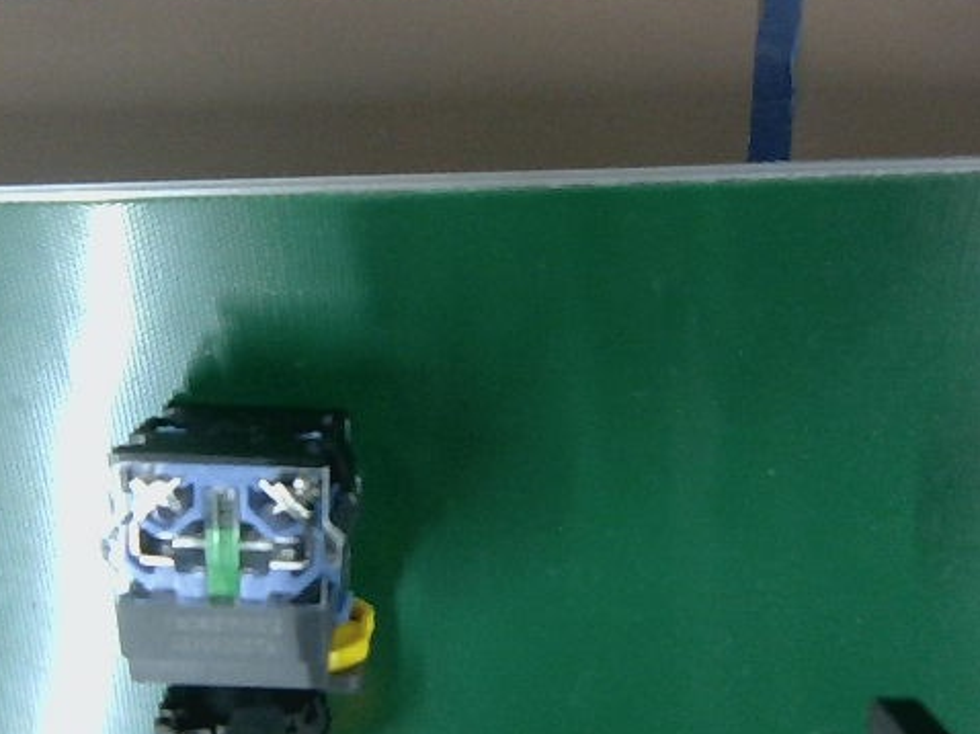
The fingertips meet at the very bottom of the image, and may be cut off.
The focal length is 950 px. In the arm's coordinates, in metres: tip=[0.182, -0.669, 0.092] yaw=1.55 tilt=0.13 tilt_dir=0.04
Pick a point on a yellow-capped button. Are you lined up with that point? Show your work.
Yellow-capped button: pixel (232, 587)
Spot straight below the gripper: (562, 658)
Error right in the picture ≈ -0.056 m
Error up in the picture ≈ 0.027 m
Picture right, in the arm's axes = (cos(yaw), sin(yaw)) = (cos(1.55), sin(1.55)) = (0.021, 1.000)
Picture up, in the arm's axes = (-sin(yaw), cos(yaw)) = (-1.000, 0.021)
Move = error right × picture right + error up × picture up = -0.056 × (0.021, 1.000) + 0.027 × (-1.000, 0.021) = (-0.028, -0.055) m
New position = tip + move = (0.182, -0.669) + (-0.028, -0.055) = (0.154, -0.724) m
Length of the move = √((-0.028)² + (-0.055)²) = 0.062 m
Lined up (within 0.02 m)? 0.062 ≥ 0.02, so no
